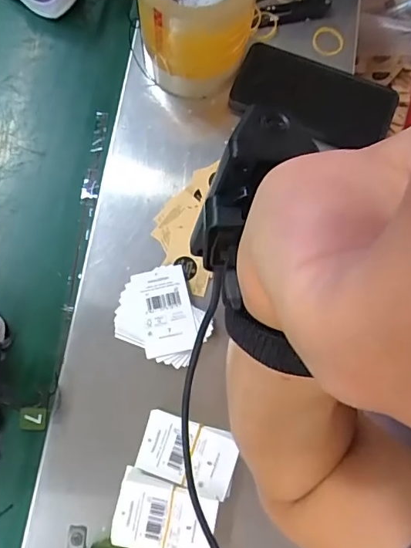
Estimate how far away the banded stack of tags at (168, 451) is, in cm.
40.5
